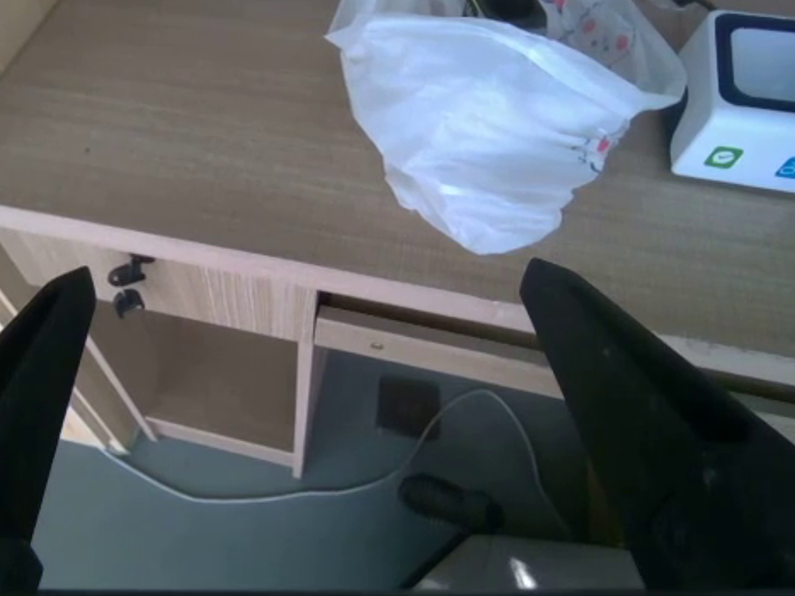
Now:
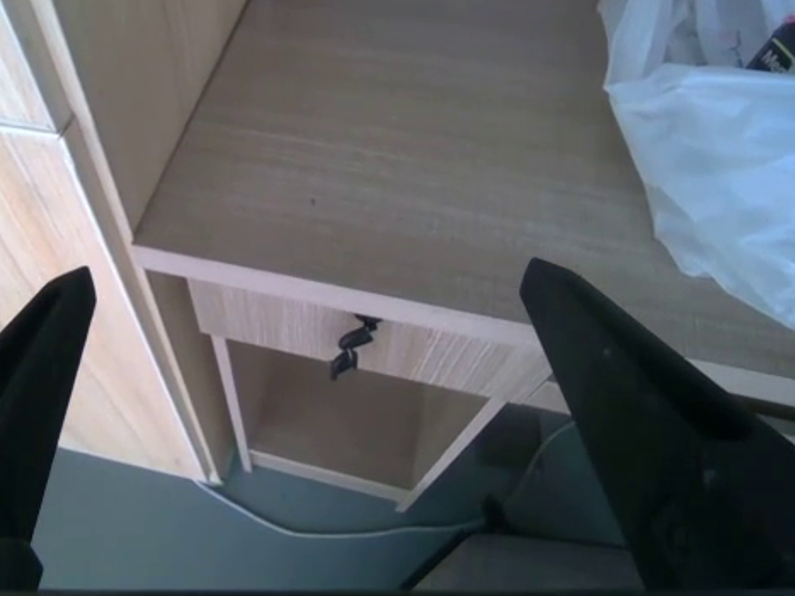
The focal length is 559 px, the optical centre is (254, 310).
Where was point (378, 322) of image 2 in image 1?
[152, 261]
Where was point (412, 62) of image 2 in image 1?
[215, 28]
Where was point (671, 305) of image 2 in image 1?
[386, 234]
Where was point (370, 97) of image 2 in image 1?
[166, 60]
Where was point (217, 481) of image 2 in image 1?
[121, 449]
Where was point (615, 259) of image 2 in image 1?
[347, 196]
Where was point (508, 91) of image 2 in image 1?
[295, 52]
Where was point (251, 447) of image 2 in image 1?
[145, 413]
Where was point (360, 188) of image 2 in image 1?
[134, 138]
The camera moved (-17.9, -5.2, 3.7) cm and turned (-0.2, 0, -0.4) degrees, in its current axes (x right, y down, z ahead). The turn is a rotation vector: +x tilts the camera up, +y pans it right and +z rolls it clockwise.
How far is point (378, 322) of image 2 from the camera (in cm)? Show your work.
Same point in image 1: (152, 261)
Lens distortion: small
Corrected for the turn = (152, 261) rotated by (0.2, 0, 0.4) degrees = (152, 258)
Disparity in x = 152 − 378 = -226 px
Pixels from centre = 152 − 254 = -102 px
Depth = (focal length × move right − pixels from centre × move ahead) ÷ disparity = (559 × (-17.9) − (-102) × 3.7) ÷ (-226) = (-10006.1 − (-377.4)) ÷ (-226) = -9628.7 ÷ (-226) = 42.6 cm
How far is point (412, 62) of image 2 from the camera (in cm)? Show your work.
Same point in image 1: (215, 28)
Lens distortion: small
Corrected for the turn = (215, 28) rotated by (0.2, 0, 0.4) degrees = (217, 25)
Disparity in x = 217 − 412 = -195 px
Pixels from centre = 217 − 254 = -37 px
Depth = (focal length × move right − pixels from centre × move ahead) ÷ disparity = (559 × (-17.9) − (-37) × 3.7) ÷ (-195) = (-10006.1 − (-136.9)) ÷ (-195) = -9869.2 ÷ (-195) = 50.6 cm
